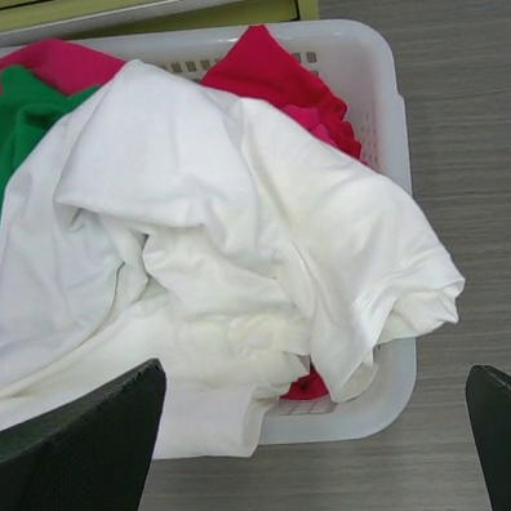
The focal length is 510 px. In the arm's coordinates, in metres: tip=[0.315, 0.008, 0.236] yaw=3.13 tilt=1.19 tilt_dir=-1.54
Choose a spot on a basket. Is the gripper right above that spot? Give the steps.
Basket: at (351, 57)
Going straight down, the gripper lands at: (342, 417)
Offset right in the picture ≈ 0.007 m
Offset up in the picture ≈ 0.231 m
Picture right, in the arm's axes = (cos(yaw), sin(yaw)) = (cos(3.13), sin(3.13)) = (-1.000, 0.012)
Picture up, in the arm's axes = (-sin(yaw), cos(yaw)) = (-0.012, -1.000)
Move = offset right * picture right + offset up * picture up = 0.007 * (-1.000, 0.012) + 0.231 * (-0.012, -1.000) = (-0.010, -0.231) m
New position = tip + move = (0.315, 0.008) + (-0.010, -0.231) = (0.305, -0.223) m
Distance to move = sqrt((-0.010)^2 + (-0.231)^2) = 0.231 m
Lined up (within 0.02 m)? 0.231 >= 0.02, so no
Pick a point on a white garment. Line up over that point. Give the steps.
White garment: at (182, 229)
Going straight down, the gripper lands at: (342, 417)
Offset right in the picture ≈ -0.077 m
Offset up in the picture ≈ 0.089 m
Picture right, in the arm's axes = (cos(yaw), sin(yaw)) = (cos(3.13), sin(3.13)) = (-1.000, 0.012)
Picture up, in the arm's axes = (-sin(yaw), cos(yaw)) = (-0.012, -1.000)
Move = offset right * picture right + offset up * picture up = -0.077 * (-1.000, 0.012) + 0.089 * (-0.012, -1.000) = (0.076, -0.090) m
New position = tip + move = (0.315, 0.008) + (0.076, -0.090) = (0.391, -0.082) m
Distance to move = sqrt(0.076^2 + (-0.090)^2) = 0.118 m
Lined up before the move (within 0.02 m)? 0.118 >= 0.02, so no
